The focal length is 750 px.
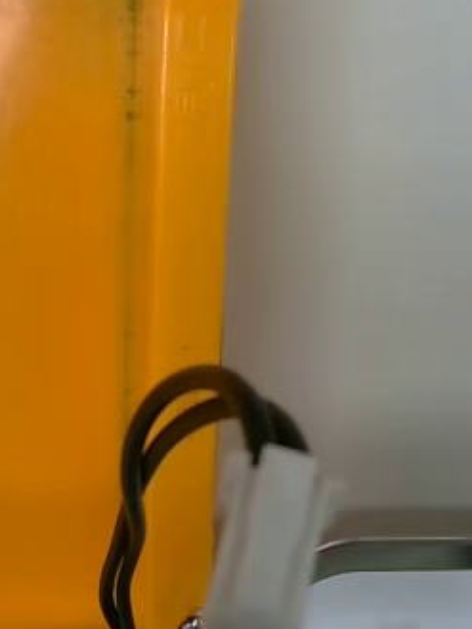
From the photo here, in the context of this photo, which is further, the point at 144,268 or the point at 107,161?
the point at 107,161

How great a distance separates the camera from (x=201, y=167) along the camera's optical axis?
0.528ft

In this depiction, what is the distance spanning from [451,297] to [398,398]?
0.122ft

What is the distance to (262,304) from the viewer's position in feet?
0.79

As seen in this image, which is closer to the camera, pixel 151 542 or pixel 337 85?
pixel 151 542

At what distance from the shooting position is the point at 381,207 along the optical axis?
0.24 m

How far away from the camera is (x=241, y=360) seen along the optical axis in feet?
0.80

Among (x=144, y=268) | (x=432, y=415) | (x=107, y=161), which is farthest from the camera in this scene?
(x=432, y=415)

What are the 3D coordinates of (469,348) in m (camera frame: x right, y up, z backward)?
(0.077, -0.012, -0.253)

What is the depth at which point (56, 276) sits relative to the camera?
0.23 metres

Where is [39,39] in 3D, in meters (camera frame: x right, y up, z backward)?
(-0.055, 0.076, -0.211)

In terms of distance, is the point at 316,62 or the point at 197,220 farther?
the point at 316,62

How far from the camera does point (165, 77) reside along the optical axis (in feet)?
0.51

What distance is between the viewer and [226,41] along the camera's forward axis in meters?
0.16

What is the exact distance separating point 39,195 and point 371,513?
0.505 ft

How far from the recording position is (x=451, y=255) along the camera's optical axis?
0.25 meters

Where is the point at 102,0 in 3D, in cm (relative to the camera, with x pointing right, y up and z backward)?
(-3.7, 8.6, -21.2)

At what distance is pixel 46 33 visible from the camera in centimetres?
21.1

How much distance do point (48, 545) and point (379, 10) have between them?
197 millimetres

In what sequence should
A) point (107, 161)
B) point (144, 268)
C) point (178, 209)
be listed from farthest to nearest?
1. point (107, 161)
2. point (144, 268)
3. point (178, 209)

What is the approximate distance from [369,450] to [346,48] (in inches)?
5.02

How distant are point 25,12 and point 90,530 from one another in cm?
16.1
